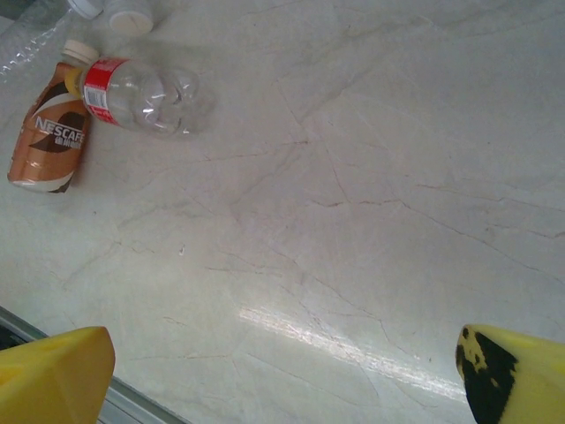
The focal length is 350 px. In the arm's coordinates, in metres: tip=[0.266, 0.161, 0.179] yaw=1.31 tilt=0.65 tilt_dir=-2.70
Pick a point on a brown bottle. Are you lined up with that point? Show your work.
Brown bottle: pixel (54, 134)
Where the gripper would land if it went straight down: (388, 266)
Error right in the image ≈ -0.318 m
Error up in the image ≈ 0.124 m
Image right, in the arm's axes = (cos(yaw), sin(yaw)) = (cos(1.31), sin(1.31)) = (0.258, 0.966)
Image up, in the arm's axes = (-sin(yaw), cos(yaw)) = (-0.966, 0.258)
Move = error right * image right + error up * image up = -0.318 * (0.258, 0.966) + 0.124 * (-0.966, 0.258) = (-0.202, -0.275) m
New position = tip + move = (0.266, 0.161) + (-0.202, -0.275) = (0.064, -0.114) m
Length of the move = sqrt((-0.202)^2 + (-0.275)^2) = 0.341 m
Lined up (within 0.02 m)? 0.341 >= 0.02, so no
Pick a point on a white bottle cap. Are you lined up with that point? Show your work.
White bottle cap: pixel (75, 49)
Where the gripper would land if it went straight down: (388, 266)
Error right in the image ≈ -0.315 m
Error up in the image ≈ 0.221 m
Image right, in the arm's axes = (cos(yaw), sin(yaw)) = (cos(1.31), sin(1.31)) = (0.258, 0.966)
Image up, in the arm's axes = (-sin(yaw), cos(yaw)) = (-0.966, 0.258)
Move = error right * image right + error up * image up = -0.315 * (0.258, 0.966) + 0.221 * (-0.966, 0.258) = (-0.295, -0.247) m
New position = tip + move = (0.266, 0.161) + (-0.295, -0.247) = (-0.029, -0.086) m
Length of the move = sqrt((-0.295)^2 + (-0.247)^2) = 0.385 m
Lined up (within 0.02 m)? 0.385 >= 0.02, so no
